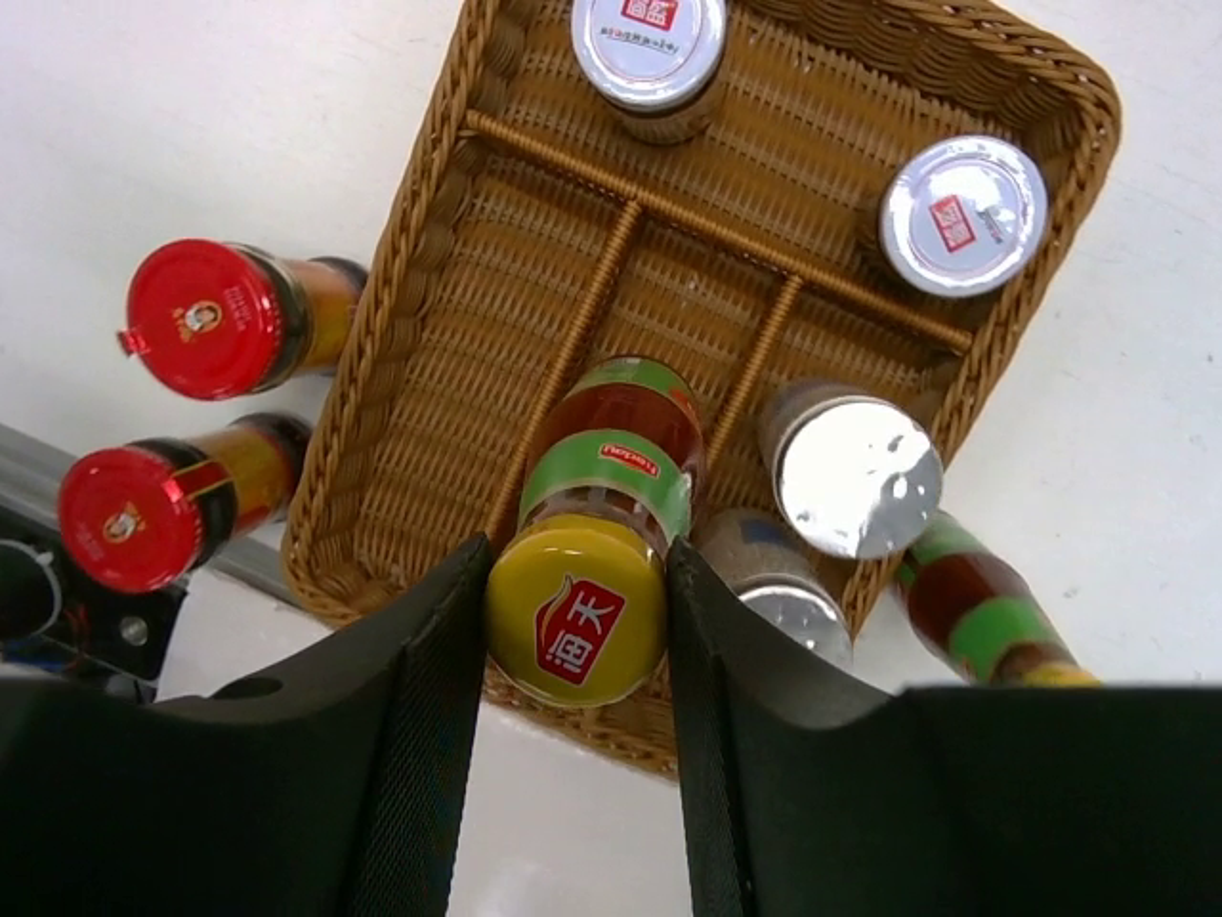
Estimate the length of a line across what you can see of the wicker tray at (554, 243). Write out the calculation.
Actual size ≈ 31.8 cm
Edges: (361, 312), (1033, 312)
Size in pixels = 1033 - 361 = 672 px
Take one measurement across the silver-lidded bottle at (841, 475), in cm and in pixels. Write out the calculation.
Actual size ≈ 5.7 cm
Edges: (808, 544), (879, 400)
Size in pixels = sqrt((879 - 808)^2 + (544 - 400)^2) = 161 px
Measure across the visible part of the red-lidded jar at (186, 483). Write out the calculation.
Actual size ≈ 5.8 cm
Edges: (175, 439), (206, 562)
Size in pixels = sqrt((206 - 175)^2 + (562 - 439)^2) = 127 px
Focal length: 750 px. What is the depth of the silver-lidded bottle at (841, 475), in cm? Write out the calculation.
Depth = focal length * actual size / size in pixels = 750 * 5.7 / 161 = 26.6 cm
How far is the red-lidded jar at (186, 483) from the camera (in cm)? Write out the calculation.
Depth = focal length * actual size / size in pixels = 750 * 5.8 / 127 = 34.3 cm
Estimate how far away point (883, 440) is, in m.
0.262
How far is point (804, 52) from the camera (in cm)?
37.4
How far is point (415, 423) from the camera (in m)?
0.436
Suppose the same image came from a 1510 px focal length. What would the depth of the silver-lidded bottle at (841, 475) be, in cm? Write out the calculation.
Depth = focal length * actual size / size in pixels = 1510 * 5.7 / 161 = 53.5 cm
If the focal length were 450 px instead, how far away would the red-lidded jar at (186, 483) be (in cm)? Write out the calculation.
Depth = focal length * actual size / size in pixels = 450 * 5.8 / 127 = 20.6 cm
